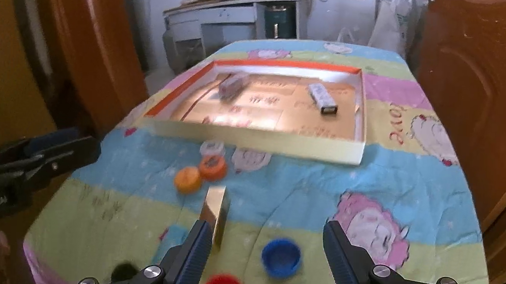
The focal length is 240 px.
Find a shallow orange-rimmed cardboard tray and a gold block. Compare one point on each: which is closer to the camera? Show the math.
Shallow orange-rimmed cardboard tray: at (274, 116), depth ≈ 32.7 cm
Gold block: at (215, 209), depth ≈ 19.9 cm
Comparison: 19.9 < 32.7
Answer: gold block
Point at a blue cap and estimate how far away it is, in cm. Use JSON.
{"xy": [281, 256], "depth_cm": 17.7}
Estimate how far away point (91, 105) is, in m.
0.312
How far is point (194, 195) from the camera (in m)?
0.236
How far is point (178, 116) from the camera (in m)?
0.352
